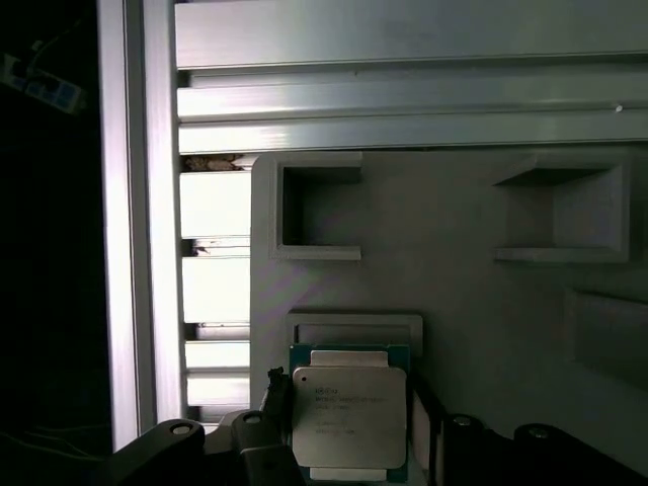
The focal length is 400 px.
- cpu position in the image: (349, 417)
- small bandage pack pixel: not found
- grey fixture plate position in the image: (476, 305)
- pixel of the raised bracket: (354, 326)
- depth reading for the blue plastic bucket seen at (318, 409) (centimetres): no blue plastic bucket in this image
